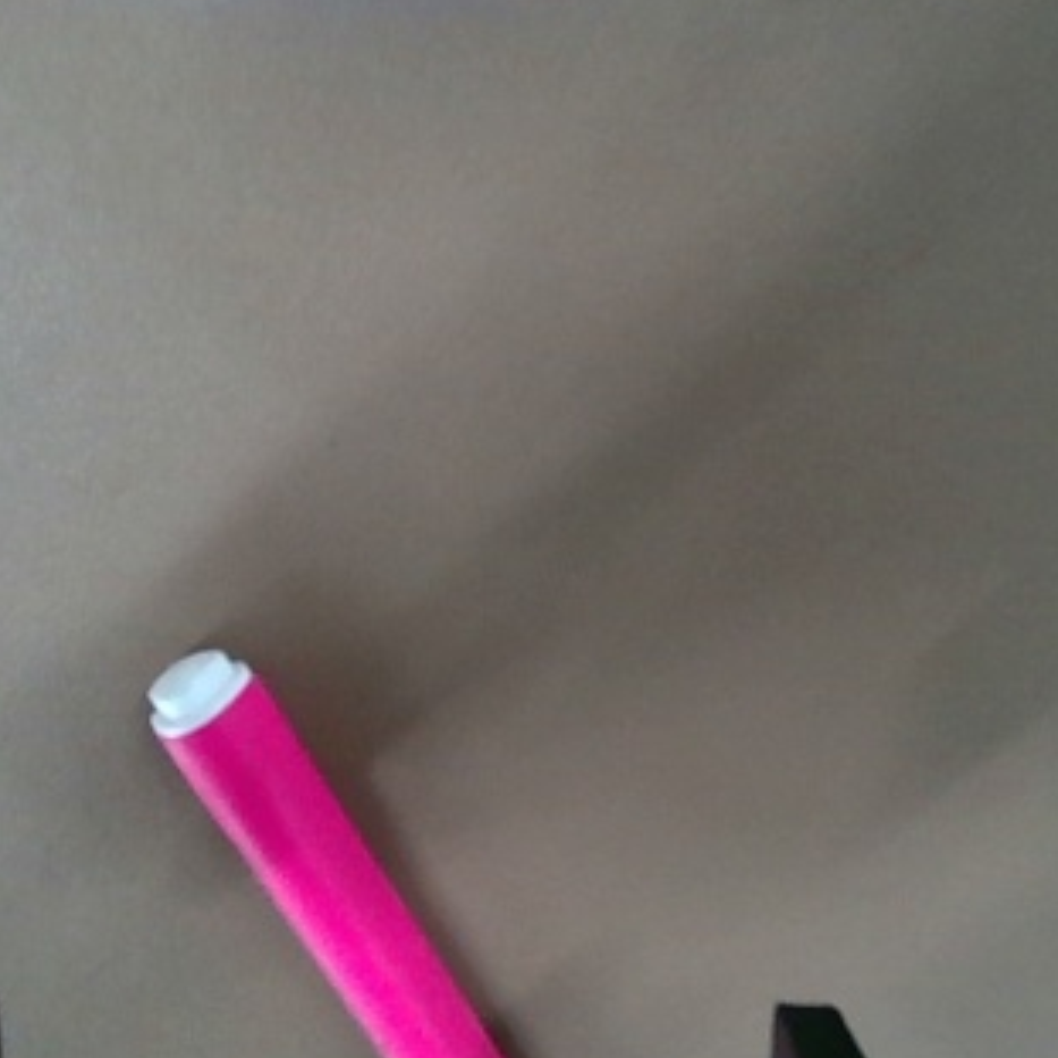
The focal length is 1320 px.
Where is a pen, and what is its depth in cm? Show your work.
Pixel: (358, 944)
Edge pixels: (357, 1026), (448, 966)
Size in the image = sqrt((448 - 357)^2 + (1026 - 966)^2) = 109 px
Actual size: about 1.6 cm
Depth = focal length * actual size / size in the image = 1320 * 1.6 / 109 = 19.4 cm
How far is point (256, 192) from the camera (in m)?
0.167
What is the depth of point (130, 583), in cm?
18.1
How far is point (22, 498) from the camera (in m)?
0.177
